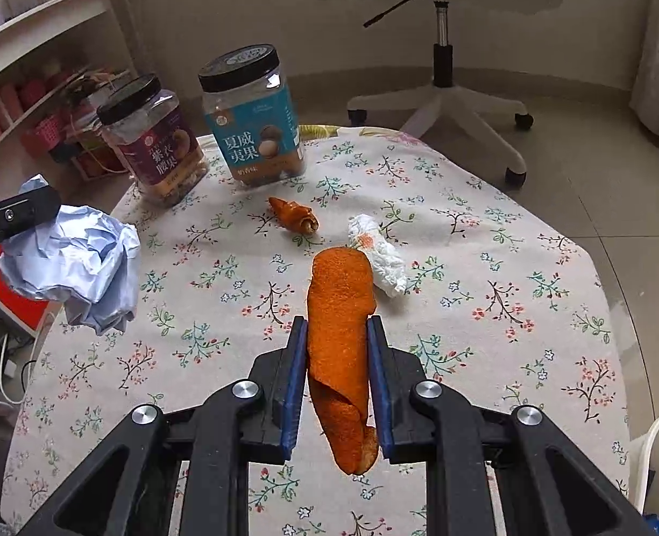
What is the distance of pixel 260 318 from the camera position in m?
0.288

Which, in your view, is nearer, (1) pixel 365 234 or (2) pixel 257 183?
(1) pixel 365 234

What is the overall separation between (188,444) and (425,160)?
1.344 feet

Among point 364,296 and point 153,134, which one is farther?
point 153,134

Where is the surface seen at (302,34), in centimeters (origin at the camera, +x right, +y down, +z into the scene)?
(-10.5, -82.7, 97.1)

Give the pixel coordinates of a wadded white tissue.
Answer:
(376, 251)

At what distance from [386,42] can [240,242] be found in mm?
1030

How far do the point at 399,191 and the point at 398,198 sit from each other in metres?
0.014

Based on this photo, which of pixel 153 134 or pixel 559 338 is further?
pixel 153 134

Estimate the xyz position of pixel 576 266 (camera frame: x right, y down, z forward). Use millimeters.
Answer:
(240, 2, 258)

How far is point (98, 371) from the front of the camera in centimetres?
27.5

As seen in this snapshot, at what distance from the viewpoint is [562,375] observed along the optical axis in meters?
0.203

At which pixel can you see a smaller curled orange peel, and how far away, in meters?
(295,215), 0.327 meters

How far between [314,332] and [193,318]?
224 mm

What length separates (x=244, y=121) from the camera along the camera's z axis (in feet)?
1.078

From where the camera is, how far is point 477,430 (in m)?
0.062

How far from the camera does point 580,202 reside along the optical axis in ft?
2.082

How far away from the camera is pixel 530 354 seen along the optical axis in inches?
8.72

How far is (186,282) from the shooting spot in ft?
1.074
